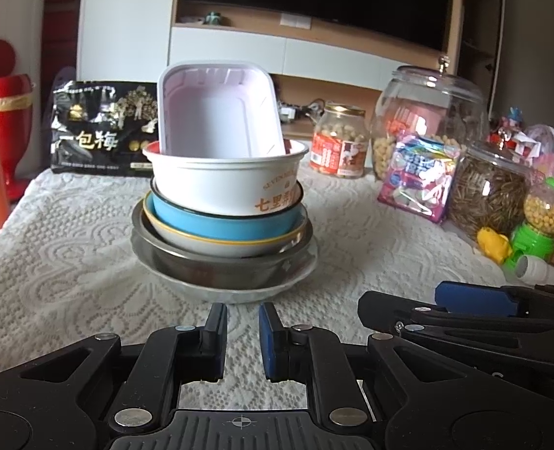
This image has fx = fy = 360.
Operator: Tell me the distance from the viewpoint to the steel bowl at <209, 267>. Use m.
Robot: That's 0.284 m.
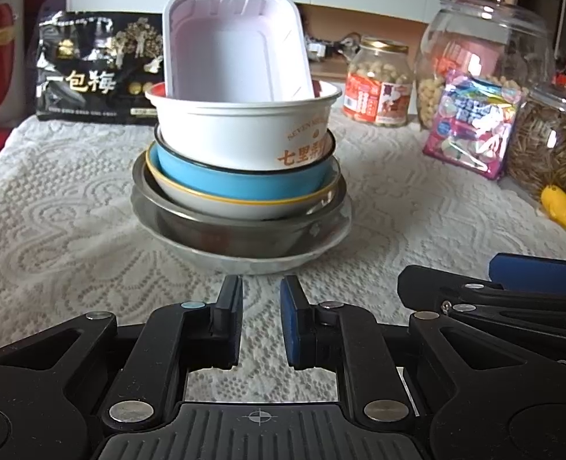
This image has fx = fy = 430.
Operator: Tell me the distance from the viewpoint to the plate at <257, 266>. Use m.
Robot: That's 0.299 m.
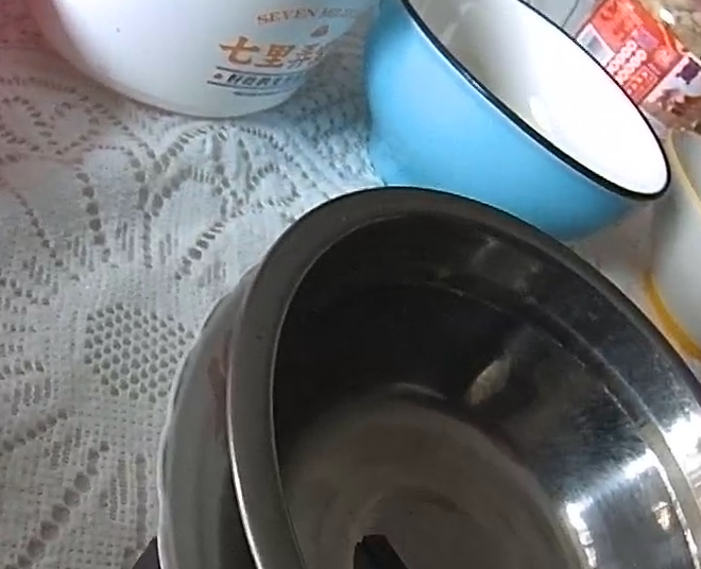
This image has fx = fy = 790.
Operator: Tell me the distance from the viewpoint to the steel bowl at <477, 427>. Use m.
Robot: That's 0.215 m.
